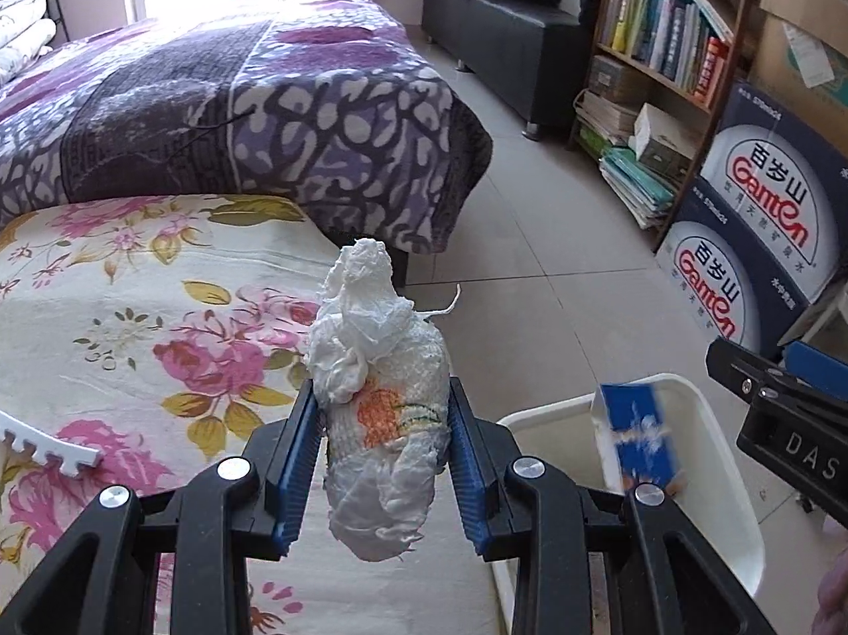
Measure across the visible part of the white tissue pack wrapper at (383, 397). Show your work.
Physical span ≈ 3.6 cm
Opposite edges: (320, 407), (448, 388)
Span in pixels = √((448 - 320)² + (407 - 388)²) = 129 px
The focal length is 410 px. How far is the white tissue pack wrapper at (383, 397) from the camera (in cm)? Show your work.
Distance from the camera = focal length · physical span / span in pixels = 410 · 3.6 / 129 = 11.4 cm
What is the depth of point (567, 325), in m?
0.67
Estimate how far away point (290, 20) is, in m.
0.78
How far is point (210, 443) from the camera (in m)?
0.24
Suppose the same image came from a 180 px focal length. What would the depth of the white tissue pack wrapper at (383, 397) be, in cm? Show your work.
Distance from the camera = focal length · physical span / span in pixels = 180 · 3.6 / 129 = 5.0 cm
